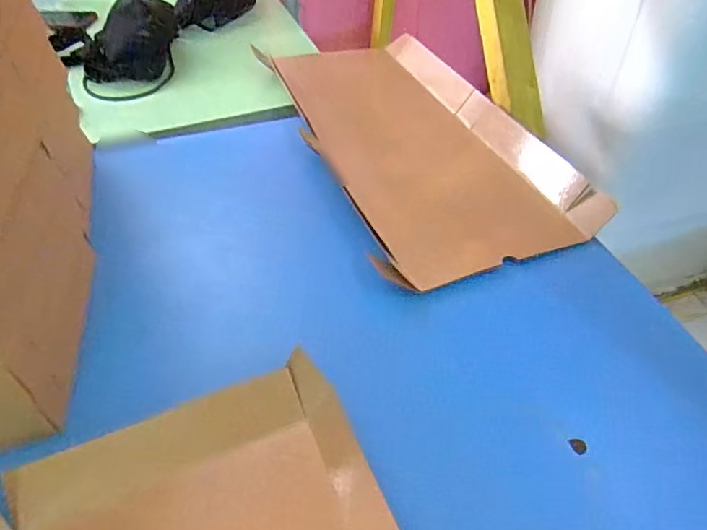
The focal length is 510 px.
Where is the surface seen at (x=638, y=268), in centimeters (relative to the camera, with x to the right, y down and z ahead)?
(83.1, 1.1, 143.8)

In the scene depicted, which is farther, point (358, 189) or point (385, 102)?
point (385, 102)

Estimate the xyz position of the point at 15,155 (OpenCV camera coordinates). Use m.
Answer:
(-0.280, -0.091, 0.441)

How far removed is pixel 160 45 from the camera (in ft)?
3.056

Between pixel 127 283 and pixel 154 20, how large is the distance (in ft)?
1.866

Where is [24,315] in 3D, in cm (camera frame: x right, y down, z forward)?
(-25.6, 3.9, 41.5)

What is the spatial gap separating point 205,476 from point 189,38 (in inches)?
34.88

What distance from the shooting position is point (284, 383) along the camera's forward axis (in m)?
0.441

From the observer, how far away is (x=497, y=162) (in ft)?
2.268

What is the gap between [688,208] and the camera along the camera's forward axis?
1339mm

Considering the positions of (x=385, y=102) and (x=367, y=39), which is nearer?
(x=385, y=102)

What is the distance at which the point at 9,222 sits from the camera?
0.395 m

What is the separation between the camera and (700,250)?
1354 mm

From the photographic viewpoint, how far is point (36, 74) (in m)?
0.566

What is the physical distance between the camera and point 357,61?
3.027 ft

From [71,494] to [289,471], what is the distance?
0.159 metres

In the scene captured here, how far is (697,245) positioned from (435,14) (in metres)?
0.945

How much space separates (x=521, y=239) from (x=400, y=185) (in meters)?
0.170

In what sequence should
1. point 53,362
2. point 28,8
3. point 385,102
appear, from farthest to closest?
1. point 385,102
2. point 28,8
3. point 53,362

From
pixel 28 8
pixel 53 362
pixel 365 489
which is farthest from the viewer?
pixel 28 8

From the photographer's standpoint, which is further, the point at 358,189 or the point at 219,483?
the point at 358,189

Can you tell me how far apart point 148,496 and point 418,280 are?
1.015 ft

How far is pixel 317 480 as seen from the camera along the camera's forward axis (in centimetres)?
39.8
